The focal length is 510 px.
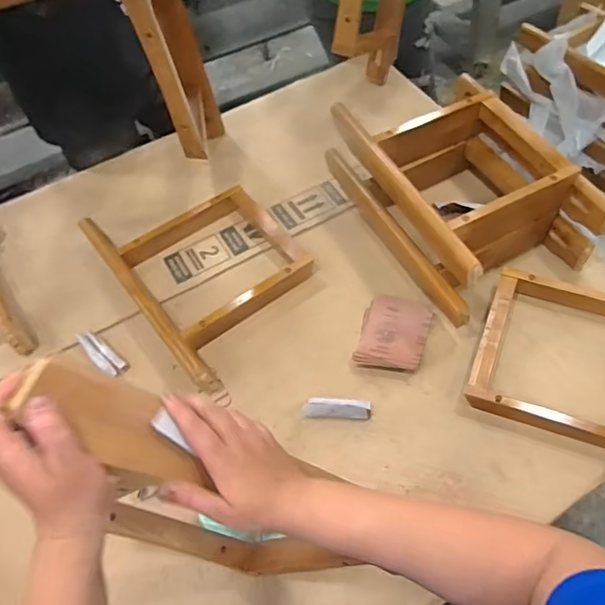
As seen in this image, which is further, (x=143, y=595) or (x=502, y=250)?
(x=502, y=250)

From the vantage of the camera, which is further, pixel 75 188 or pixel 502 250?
pixel 75 188

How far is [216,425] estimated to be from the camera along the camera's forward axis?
0.467 metres

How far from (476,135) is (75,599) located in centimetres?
106.4

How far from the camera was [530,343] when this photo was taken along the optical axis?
2.941 ft

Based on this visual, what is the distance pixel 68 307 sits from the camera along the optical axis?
1146 millimetres

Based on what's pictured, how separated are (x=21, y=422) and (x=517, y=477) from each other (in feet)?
2.220

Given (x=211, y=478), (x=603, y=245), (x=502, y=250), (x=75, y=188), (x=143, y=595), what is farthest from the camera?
(x=603, y=245)

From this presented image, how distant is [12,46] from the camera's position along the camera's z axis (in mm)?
1180

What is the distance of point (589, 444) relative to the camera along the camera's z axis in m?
0.751

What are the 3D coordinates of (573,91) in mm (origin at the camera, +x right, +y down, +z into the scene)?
(769, -592, 1389)

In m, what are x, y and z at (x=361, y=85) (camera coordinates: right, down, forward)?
(0.168, -0.566, 1.401)

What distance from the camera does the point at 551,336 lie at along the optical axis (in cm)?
87.9

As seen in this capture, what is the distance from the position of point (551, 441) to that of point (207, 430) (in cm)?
58.4

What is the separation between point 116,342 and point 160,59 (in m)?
0.516

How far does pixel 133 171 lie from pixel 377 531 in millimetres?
1187

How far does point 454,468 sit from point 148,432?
54.2cm

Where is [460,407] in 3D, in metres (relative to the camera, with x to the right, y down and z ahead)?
(0.279, 0.186, 0.842)

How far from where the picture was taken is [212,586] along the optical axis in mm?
770

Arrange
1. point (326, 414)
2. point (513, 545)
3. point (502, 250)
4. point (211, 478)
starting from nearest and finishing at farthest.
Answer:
1. point (513, 545)
2. point (211, 478)
3. point (326, 414)
4. point (502, 250)

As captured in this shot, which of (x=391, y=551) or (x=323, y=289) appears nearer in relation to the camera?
(x=391, y=551)

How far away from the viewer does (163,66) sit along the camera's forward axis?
38.83 inches

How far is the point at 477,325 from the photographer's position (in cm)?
93.4
